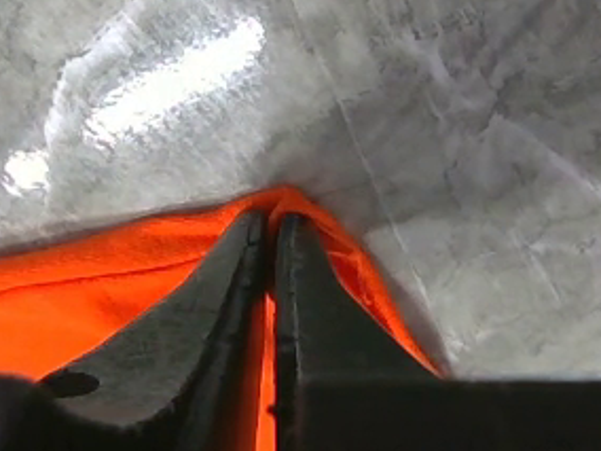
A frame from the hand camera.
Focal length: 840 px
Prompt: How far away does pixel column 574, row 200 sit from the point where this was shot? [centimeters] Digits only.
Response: 13.7

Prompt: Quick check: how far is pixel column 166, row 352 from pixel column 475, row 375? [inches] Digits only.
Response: 4.1

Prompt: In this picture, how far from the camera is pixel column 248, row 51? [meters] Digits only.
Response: 0.128

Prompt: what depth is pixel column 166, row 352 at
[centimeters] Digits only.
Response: 8.7

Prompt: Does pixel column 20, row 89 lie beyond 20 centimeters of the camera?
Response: No.

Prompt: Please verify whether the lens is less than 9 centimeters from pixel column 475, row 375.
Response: No.

